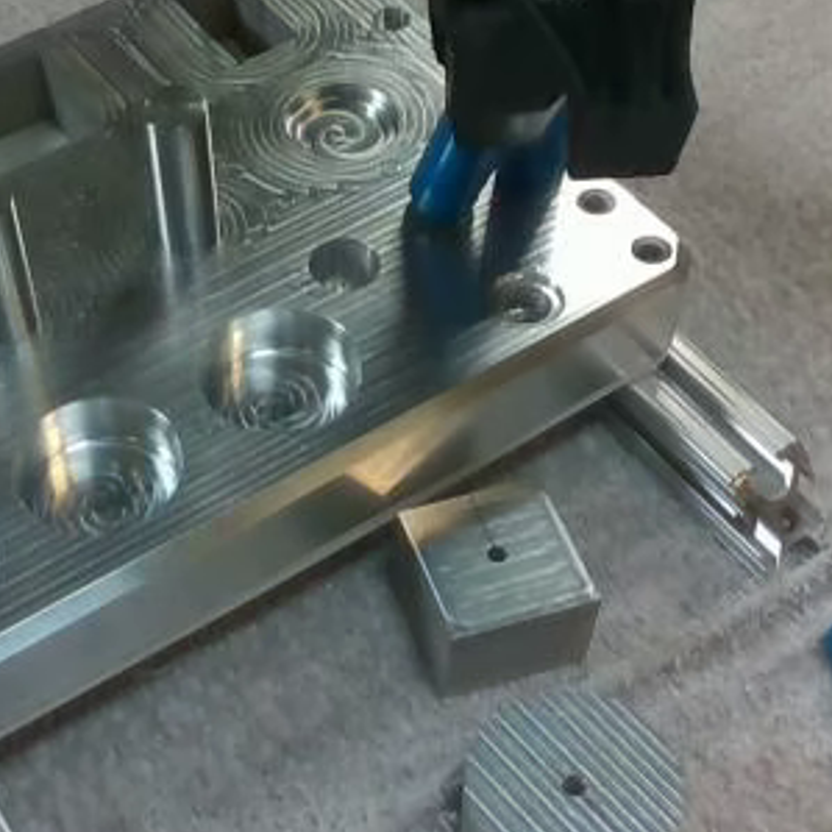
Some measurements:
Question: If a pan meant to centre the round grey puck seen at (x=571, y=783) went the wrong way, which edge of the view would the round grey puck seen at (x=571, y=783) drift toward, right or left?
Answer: right

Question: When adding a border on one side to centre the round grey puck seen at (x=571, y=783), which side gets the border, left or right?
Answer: right

